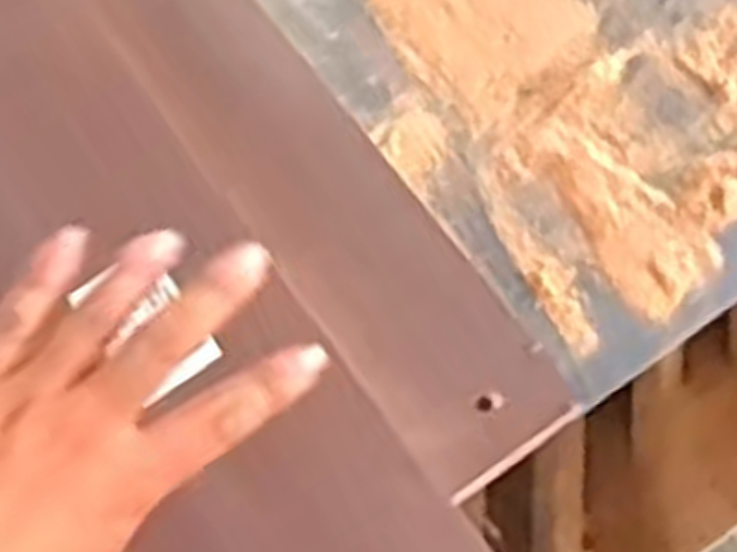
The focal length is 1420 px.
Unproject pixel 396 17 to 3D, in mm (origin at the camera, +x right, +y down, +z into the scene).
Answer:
(12, -119, 664)

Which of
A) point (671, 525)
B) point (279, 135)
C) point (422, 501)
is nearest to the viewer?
point (422, 501)

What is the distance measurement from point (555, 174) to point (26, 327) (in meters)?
0.26

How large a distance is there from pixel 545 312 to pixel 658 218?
0.209 ft

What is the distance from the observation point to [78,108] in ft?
2.04

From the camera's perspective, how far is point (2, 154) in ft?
2.01

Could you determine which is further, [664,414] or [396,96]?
[664,414]

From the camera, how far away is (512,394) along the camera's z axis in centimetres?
58.6

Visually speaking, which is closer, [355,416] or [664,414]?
[355,416]

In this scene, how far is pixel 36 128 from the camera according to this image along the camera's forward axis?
0.62 m

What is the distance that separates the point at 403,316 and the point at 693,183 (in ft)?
0.47

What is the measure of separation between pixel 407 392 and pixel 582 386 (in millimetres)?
86

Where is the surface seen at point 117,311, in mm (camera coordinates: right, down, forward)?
(-86, 12, 484)

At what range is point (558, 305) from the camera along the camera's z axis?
0.62 meters

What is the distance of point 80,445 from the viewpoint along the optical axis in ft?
1.52

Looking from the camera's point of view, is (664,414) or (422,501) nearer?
(422,501)

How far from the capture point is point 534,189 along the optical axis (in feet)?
2.08

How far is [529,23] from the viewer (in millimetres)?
660

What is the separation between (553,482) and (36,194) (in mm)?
309

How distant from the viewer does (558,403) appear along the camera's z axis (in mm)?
587

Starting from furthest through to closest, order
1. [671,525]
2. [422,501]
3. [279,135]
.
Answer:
[671,525] → [279,135] → [422,501]

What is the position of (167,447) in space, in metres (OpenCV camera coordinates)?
(-0.069, 0.059, 0.483)

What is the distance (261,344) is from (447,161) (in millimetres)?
125
